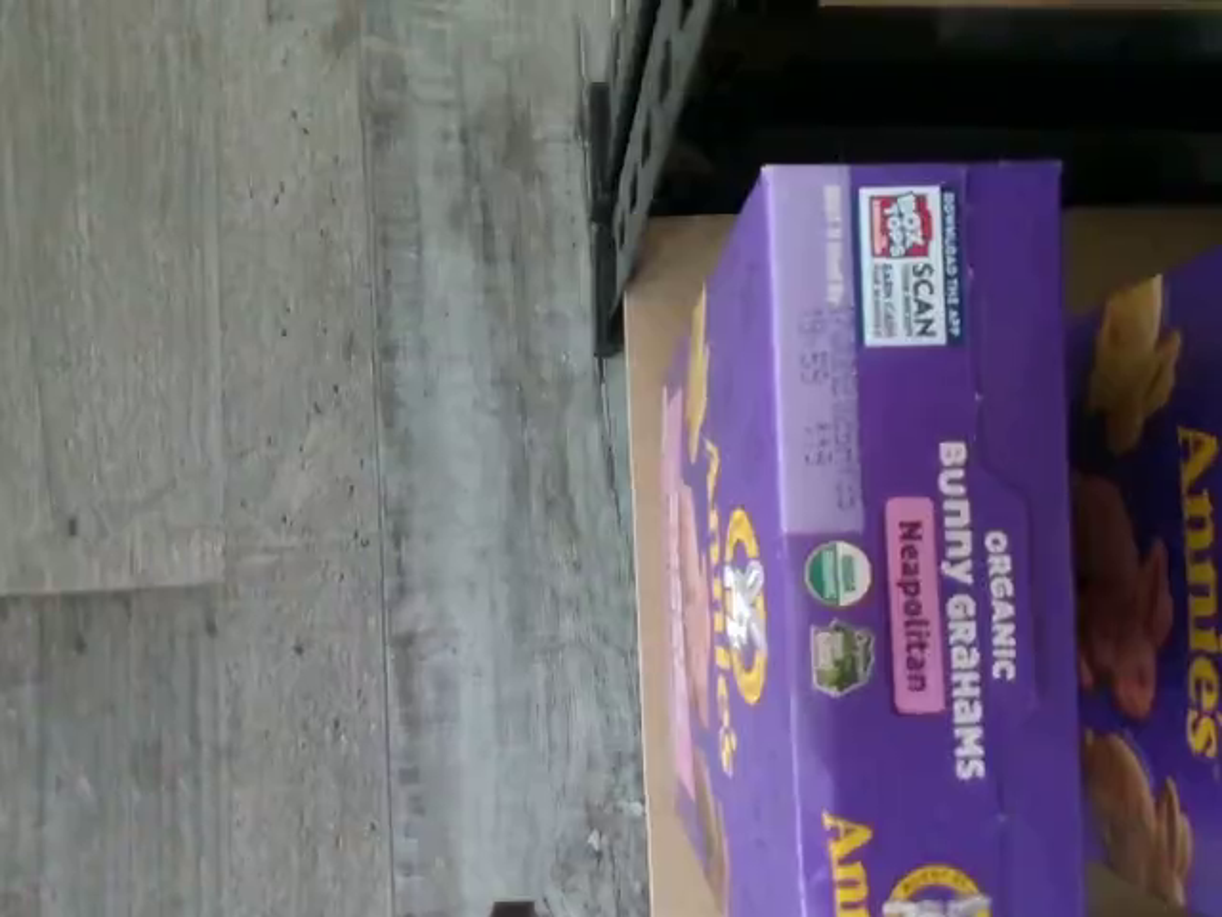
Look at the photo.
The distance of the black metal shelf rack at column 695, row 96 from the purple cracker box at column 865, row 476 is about 10 centimeters.
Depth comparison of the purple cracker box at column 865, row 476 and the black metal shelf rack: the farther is the black metal shelf rack.
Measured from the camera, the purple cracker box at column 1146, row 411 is 26 centimeters away.
